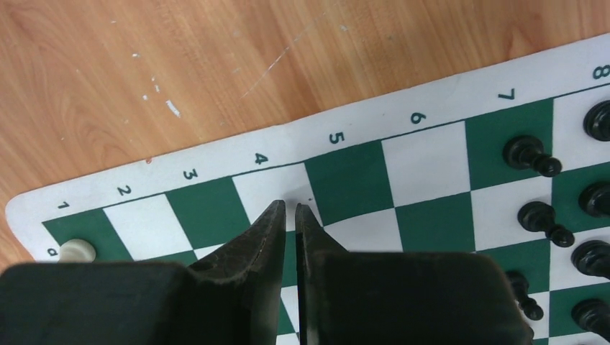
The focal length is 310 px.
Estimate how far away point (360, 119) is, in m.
0.138
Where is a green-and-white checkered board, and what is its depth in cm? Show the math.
Location: (393, 165)
Edge pixels: (37, 189), (581, 189)
Span in pixels = 581 - 37 = 544 px
Actual span ≈ 27.3 cm
Depth = focal length × actual span / span in pixels = 310 × 27.3 / 544 = 15.6 cm
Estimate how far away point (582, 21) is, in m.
0.120
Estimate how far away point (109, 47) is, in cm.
13.2
